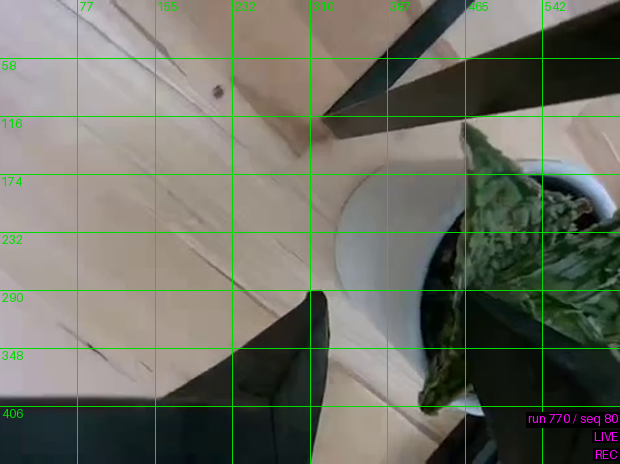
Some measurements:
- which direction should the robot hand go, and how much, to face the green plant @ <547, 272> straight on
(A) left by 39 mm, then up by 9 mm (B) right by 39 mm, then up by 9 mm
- B
